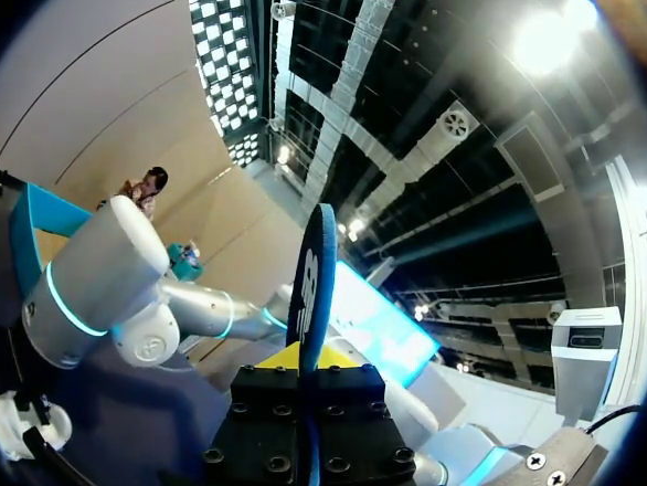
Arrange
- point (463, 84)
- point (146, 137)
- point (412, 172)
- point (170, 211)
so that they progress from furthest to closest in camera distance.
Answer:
1. point (412, 172)
2. point (463, 84)
3. point (170, 211)
4. point (146, 137)

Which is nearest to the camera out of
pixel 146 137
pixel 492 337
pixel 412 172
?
pixel 146 137

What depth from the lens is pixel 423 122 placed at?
4145 millimetres

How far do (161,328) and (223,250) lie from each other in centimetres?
219.1

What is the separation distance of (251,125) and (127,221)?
834.3cm

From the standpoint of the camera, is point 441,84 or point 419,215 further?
point 419,215

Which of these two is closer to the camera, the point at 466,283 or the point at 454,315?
the point at 466,283

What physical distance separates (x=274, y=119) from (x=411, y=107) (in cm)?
491.8

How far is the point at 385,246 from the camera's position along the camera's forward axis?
7.575 m

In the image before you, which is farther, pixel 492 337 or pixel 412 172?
pixel 492 337

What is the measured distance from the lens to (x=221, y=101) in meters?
5.338

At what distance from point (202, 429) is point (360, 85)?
5.999 m

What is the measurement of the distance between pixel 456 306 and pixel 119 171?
857.9 centimetres

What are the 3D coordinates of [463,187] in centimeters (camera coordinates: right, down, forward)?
(313.6, -127.1, 446.5)

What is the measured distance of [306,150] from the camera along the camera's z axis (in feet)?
24.312

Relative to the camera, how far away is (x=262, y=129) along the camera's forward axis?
7578mm

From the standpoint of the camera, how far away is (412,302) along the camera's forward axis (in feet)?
26.362

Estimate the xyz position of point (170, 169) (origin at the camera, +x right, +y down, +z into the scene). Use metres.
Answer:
(-1.615, -0.807, 2.017)

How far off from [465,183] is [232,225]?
476.3 centimetres

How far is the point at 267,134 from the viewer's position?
25.572 feet

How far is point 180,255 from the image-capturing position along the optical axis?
63.00 inches

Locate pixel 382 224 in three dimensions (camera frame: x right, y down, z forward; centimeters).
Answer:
(183.9, -57.3, 710.7)

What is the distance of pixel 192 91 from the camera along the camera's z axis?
158.6 centimetres
